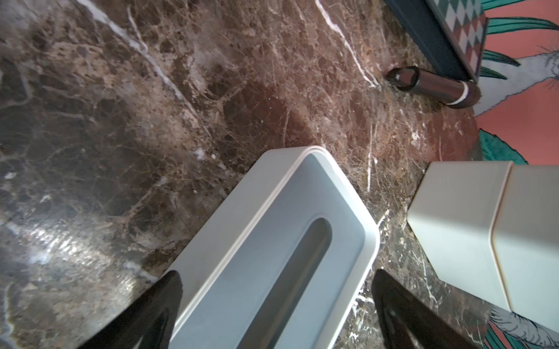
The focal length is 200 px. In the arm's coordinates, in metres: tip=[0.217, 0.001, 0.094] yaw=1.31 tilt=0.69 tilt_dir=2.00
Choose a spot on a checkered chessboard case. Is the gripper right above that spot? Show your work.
Checkered chessboard case: at (445, 26)
Where the gripper would land: (221, 228)
Error right in the picture ≈ 0.309 m
Error up in the picture ≈ 0.230 m
Picture right, in the arm's axes = (cos(yaw), sin(yaw)) = (cos(1.31), sin(1.31)) = (0.258, 0.966)
Picture up, in the arm's axes = (-sin(yaw), cos(yaw)) = (-0.966, 0.258)
Move = error right × picture right + error up × picture up = 0.309 × (0.258, 0.966) + 0.230 × (-0.966, 0.258) = (-0.142, 0.358) m
New position = tip + move = (0.217, 0.001) + (-0.142, 0.358) = (0.075, 0.359) m
Length of the move = √((-0.142)² + 0.358²) = 0.385 m
Lined up (within 0.02 m)? 0.385 ≥ 0.02, so no
